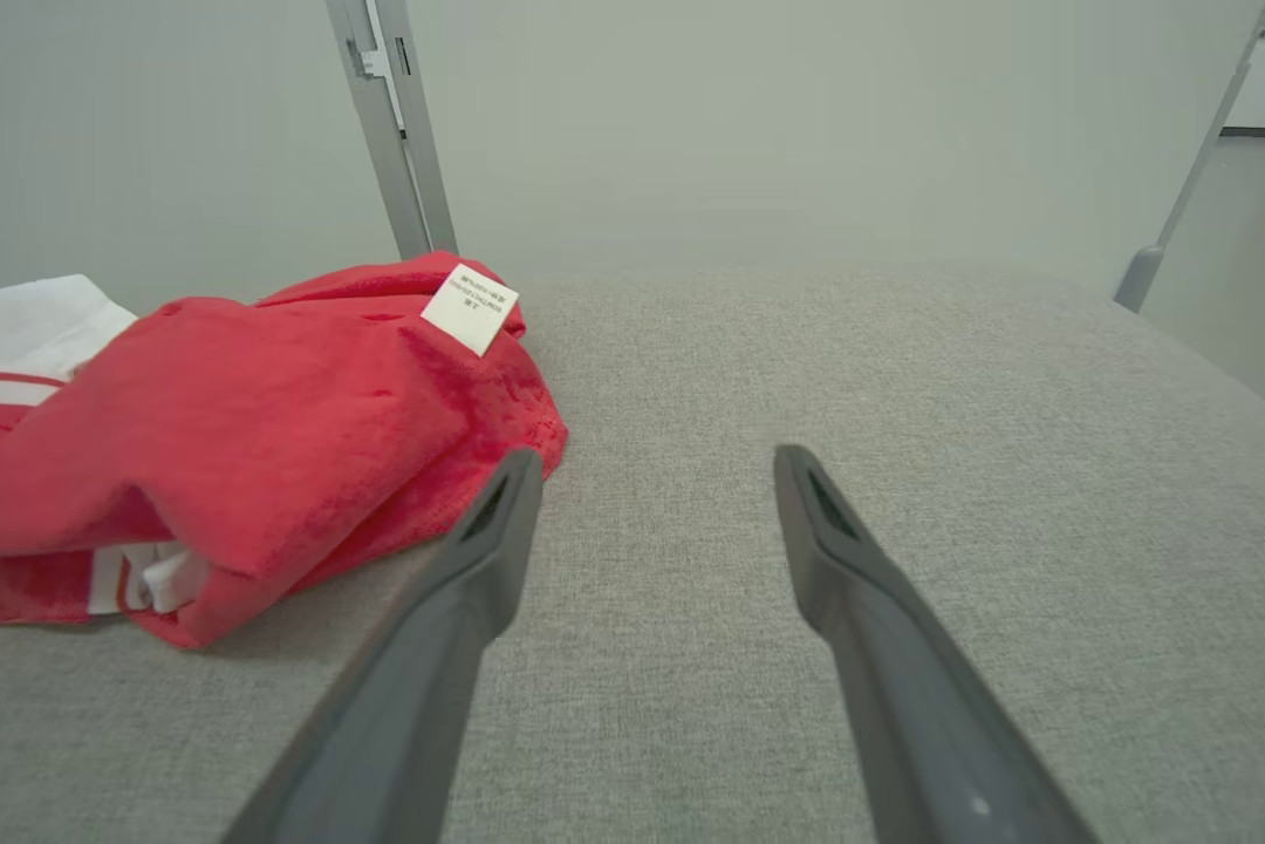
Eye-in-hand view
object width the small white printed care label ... 2.6 cm
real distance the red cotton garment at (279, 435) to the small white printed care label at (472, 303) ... 8.5 cm
